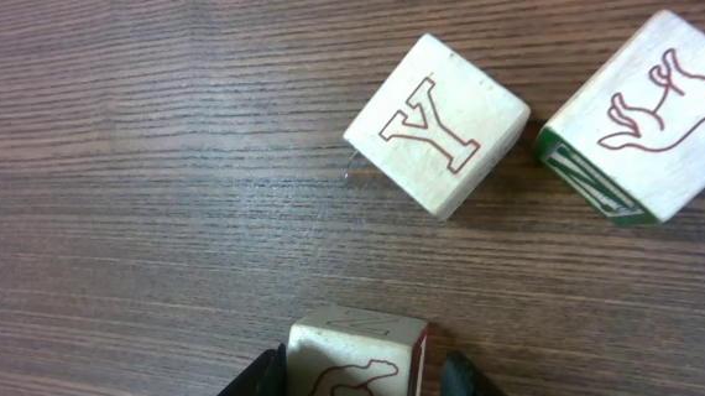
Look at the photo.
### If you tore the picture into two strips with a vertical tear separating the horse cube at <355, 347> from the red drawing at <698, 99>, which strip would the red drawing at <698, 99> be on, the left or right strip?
right

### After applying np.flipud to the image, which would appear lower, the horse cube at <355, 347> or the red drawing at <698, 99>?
the red drawing

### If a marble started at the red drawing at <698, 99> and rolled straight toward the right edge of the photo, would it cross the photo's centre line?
no

